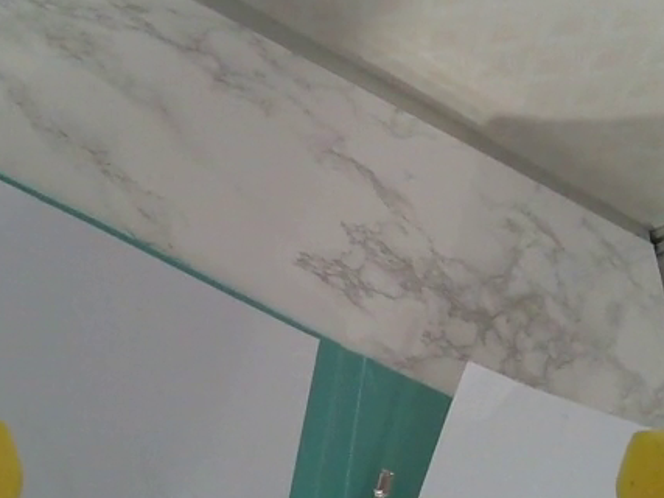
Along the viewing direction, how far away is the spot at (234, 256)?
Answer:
36.1 centimeters
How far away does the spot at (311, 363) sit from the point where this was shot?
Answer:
36.9 centimeters
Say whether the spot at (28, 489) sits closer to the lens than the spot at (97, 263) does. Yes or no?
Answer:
Yes
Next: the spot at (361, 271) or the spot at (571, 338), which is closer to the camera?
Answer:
The spot at (361, 271)
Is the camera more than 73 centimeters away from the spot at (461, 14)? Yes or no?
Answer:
No
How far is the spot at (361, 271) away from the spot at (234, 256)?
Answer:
10.2 centimeters
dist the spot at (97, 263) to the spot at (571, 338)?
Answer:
44.6 centimeters
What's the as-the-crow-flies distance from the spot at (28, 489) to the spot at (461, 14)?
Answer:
42.2 centimeters
